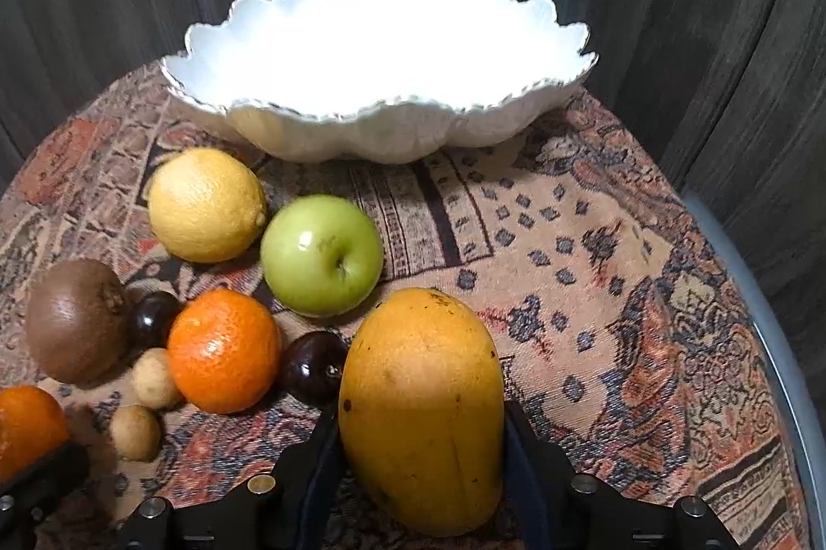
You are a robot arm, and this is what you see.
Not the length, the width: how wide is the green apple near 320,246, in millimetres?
~47 millimetres
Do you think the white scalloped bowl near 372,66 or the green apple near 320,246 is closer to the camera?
the green apple
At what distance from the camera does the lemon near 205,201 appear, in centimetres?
~14.0 centimetres
